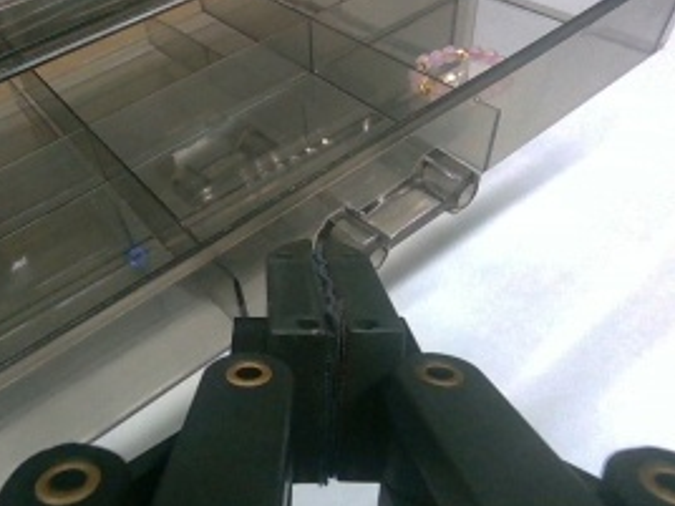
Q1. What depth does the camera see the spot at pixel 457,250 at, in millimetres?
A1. about 216 mm

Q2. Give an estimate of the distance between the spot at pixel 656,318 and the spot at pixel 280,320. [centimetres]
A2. about 16.0 cm

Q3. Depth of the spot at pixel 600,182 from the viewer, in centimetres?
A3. about 23.9 cm

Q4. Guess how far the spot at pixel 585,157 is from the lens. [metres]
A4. about 0.250 m

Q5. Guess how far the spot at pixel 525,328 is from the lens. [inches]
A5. about 7.6 in

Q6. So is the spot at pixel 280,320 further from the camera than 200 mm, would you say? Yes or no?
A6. no

